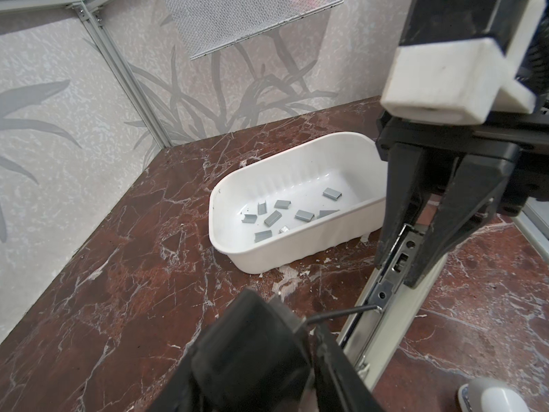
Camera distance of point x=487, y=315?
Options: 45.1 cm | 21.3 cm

21.3 cm

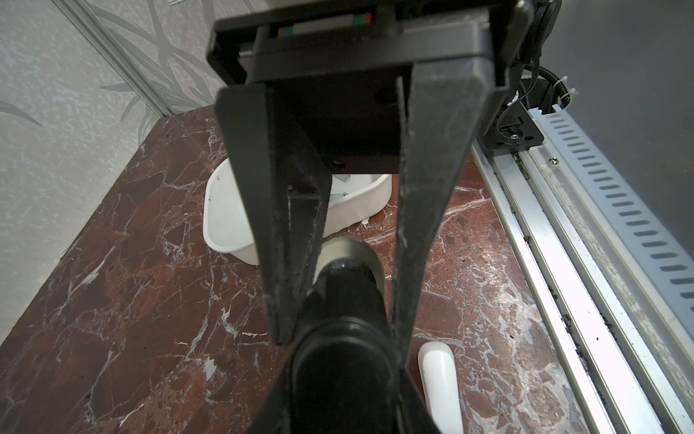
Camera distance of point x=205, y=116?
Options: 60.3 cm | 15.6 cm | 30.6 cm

60.3 cm

